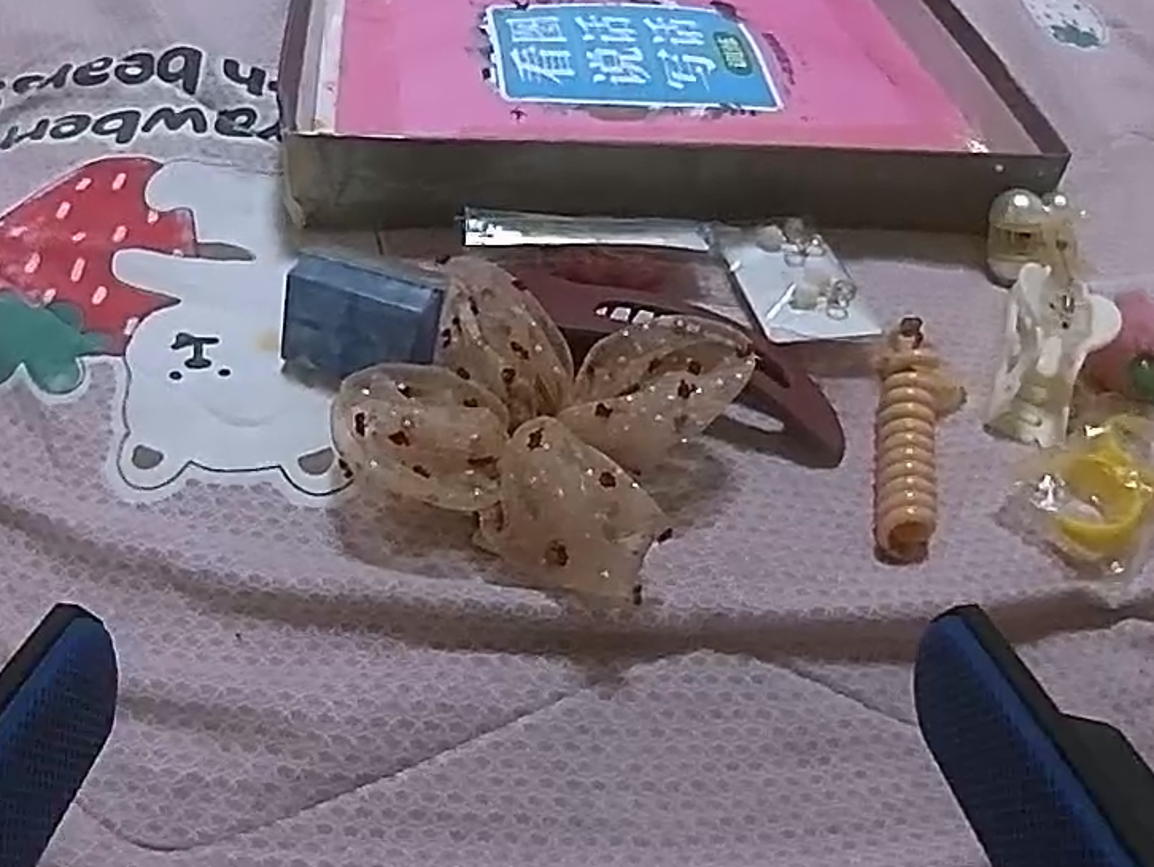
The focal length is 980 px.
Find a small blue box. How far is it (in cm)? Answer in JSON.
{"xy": [347, 318], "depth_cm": 27.1}
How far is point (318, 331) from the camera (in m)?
0.27
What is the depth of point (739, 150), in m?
0.32
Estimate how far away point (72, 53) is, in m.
0.39
